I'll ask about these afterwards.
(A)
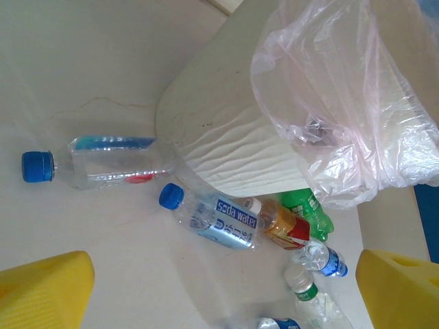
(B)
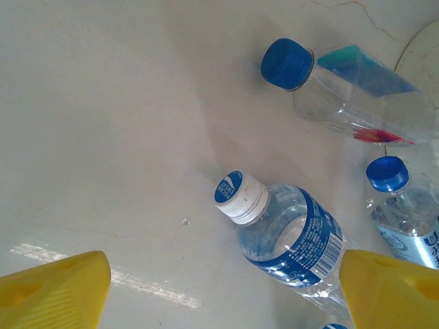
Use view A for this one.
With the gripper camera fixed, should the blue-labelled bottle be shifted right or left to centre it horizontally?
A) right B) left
A)
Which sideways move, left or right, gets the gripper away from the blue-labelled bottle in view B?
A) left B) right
A)
